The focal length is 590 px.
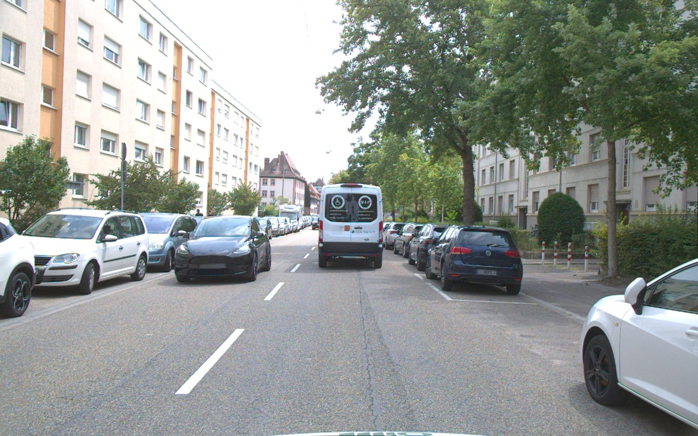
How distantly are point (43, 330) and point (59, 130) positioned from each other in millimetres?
25876

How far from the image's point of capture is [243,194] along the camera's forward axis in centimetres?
7105

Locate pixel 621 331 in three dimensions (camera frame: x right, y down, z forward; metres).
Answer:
(2.26, 0.94, 4.97)

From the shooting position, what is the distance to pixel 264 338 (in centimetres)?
757

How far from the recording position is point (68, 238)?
12.2 meters

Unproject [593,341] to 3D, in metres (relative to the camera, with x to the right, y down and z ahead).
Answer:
(2.25, 1.14, 5.54)

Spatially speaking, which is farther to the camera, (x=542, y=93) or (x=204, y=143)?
(x=204, y=143)

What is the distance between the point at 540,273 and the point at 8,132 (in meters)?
23.7

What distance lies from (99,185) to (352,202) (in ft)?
72.1

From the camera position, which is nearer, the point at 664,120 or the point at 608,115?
the point at 608,115

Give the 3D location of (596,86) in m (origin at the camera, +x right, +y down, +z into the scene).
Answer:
(6.21, -3.14, 15.11)

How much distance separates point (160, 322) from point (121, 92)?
33.2 meters

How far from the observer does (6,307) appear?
353 inches

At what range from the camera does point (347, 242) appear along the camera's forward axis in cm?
1704

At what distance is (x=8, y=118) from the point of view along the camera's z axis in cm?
2721

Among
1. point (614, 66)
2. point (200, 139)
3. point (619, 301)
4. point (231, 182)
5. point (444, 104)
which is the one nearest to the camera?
point (619, 301)

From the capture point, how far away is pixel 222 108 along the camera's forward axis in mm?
72391

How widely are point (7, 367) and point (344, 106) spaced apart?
30293mm

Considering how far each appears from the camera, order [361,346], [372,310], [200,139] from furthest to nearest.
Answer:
[200,139] > [372,310] > [361,346]

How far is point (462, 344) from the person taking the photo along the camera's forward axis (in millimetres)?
7497

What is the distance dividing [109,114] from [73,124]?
4.34m

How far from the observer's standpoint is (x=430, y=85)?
29.6m
